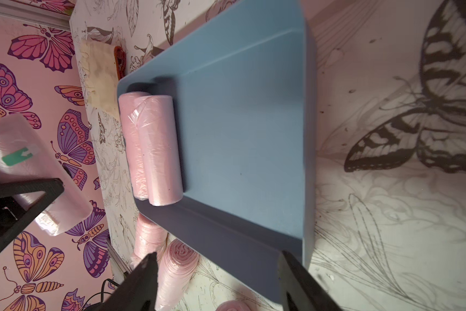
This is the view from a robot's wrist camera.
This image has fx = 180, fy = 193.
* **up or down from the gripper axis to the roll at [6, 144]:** up
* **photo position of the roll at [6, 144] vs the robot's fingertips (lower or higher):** higher
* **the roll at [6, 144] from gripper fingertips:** 195mm
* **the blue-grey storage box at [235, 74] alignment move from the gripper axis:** right by 14mm / up by 78mm
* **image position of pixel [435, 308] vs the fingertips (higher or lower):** lower
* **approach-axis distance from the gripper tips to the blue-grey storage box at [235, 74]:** 117mm
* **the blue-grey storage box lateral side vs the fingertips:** right
